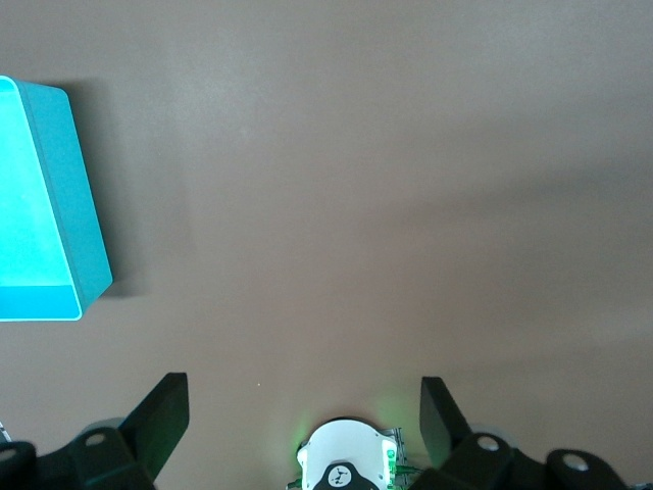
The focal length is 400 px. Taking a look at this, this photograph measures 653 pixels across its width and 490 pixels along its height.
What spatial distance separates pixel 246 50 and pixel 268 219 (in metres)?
0.235

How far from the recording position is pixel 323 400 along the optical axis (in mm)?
713

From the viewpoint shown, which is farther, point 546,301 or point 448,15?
point 546,301

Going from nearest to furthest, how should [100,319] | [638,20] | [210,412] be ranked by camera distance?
[638,20]
[100,319]
[210,412]

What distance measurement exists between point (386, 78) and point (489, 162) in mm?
188

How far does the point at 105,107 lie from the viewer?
1.824 ft

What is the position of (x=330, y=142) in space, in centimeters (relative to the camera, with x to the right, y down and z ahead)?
(0.1, -15.2, 56.1)

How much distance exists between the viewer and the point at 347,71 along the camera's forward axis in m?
0.529

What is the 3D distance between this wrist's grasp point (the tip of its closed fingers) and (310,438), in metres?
0.643

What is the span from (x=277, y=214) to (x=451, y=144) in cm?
27.3

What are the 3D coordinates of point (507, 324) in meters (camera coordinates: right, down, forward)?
(0.293, 0.123, 0.649)

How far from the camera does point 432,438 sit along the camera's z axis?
133 mm

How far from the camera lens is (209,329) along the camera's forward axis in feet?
2.203

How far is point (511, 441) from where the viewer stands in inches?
28.79

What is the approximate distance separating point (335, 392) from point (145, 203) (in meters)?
0.449

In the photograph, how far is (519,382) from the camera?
2.250 feet

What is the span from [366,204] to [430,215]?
96mm

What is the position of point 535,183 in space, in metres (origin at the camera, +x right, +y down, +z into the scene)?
(0.298, -0.096, 0.570)

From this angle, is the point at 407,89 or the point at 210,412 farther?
the point at 210,412

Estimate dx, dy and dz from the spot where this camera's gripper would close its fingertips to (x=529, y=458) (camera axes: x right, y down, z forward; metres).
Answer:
(0.065, -0.005, -0.056)

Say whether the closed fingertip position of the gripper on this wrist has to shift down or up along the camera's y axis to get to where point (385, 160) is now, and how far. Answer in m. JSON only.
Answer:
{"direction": "up", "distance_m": 0.189}

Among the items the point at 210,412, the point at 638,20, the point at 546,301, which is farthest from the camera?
the point at 210,412

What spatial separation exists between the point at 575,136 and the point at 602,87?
0.220 feet

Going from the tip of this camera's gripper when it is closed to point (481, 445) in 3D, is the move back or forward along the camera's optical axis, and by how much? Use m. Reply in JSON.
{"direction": "back", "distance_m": 0.060}

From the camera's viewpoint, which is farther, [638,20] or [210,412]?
[210,412]

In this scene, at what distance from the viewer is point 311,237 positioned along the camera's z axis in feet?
1.999

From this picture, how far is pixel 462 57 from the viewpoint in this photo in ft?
1.702
